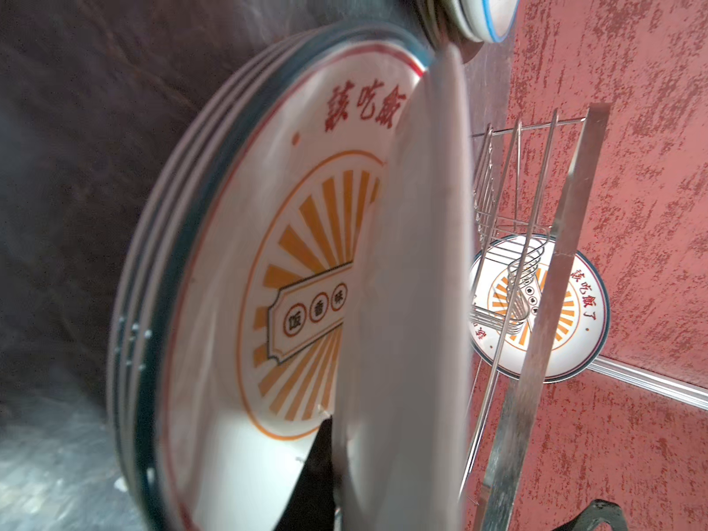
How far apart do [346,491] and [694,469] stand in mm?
1031

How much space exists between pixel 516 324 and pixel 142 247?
41.6 centimetres

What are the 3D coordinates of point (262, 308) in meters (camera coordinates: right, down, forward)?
(-0.030, 0.013, 0.097)

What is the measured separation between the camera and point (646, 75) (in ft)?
1.269

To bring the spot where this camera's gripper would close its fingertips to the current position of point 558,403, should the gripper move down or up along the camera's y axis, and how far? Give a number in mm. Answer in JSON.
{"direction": "down", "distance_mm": 296}

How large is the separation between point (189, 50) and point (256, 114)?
0.039 meters

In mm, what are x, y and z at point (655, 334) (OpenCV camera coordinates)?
(678, 145, 664)

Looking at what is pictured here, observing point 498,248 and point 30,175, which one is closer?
point 30,175

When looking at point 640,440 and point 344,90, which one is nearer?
point 344,90

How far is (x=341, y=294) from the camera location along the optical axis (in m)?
0.136

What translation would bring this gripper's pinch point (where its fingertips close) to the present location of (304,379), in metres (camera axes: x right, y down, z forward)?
(-0.021, -0.006, 0.032)

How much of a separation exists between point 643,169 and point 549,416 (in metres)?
0.610

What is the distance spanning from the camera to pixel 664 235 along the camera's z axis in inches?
20.06

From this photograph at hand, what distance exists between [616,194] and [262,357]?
64.1 centimetres

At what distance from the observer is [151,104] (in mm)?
76

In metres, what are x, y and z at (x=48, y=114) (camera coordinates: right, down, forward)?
(-0.063, -0.029, 0.062)

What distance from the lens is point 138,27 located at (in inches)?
2.78

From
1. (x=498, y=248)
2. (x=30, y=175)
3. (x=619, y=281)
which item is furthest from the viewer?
(x=619, y=281)

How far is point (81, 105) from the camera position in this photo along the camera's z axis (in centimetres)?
6.6

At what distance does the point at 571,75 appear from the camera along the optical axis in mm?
429

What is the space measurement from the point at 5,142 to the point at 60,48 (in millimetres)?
21

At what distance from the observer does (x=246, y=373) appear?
97 millimetres

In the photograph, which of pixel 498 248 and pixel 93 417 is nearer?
pixel 93 417

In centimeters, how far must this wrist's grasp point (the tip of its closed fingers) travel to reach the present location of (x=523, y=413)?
15.6

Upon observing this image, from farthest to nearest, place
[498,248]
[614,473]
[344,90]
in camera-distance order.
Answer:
[614,473]
[498,248]
[344,90]

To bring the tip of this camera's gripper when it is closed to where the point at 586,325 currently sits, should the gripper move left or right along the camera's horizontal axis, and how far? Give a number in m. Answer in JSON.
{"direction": "right", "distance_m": 0.288}

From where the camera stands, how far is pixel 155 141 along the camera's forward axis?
79mm
